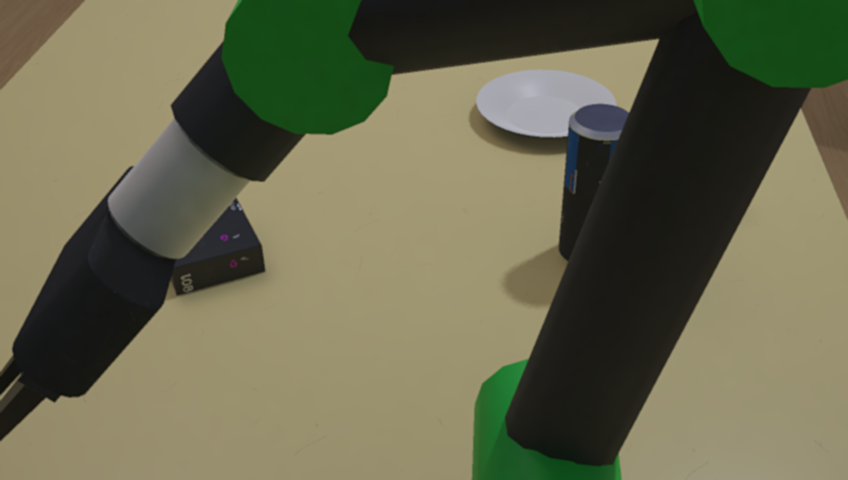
Q: Measure the plate at [539, 101] to point [237, 53], straight line.
A: 0.705 m
Q: How far does the camera sit from the plate at [539, 101]?
A: 1.064 m
Q: From where the camera is, is point [237, 53] the more distant one compared to point [582, 188]?
A: no
Q: Please estimate how far point [582, 188] lies from point [211, 293].
A: 0.315 m
